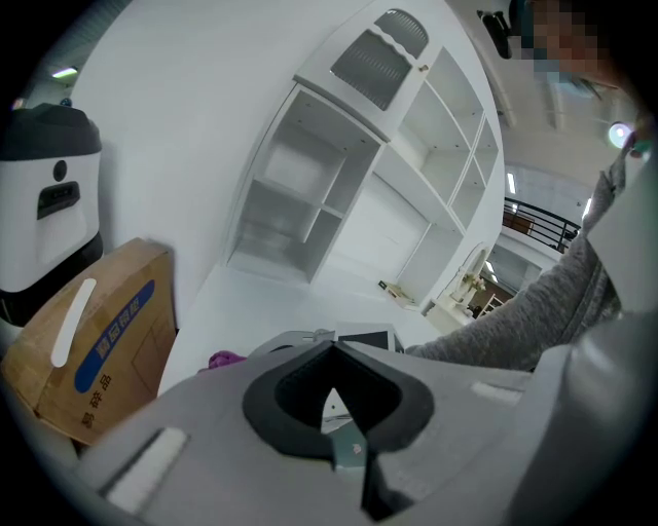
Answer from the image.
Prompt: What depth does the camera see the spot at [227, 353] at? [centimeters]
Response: 13.7 cm

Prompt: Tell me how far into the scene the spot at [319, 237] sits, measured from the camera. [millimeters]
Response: 538 mm

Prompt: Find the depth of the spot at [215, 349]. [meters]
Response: 0.188 m

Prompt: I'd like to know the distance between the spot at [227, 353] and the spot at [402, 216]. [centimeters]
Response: 92.1 cm

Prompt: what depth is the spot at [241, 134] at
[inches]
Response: 14.2 in

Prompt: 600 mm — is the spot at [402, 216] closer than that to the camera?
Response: no

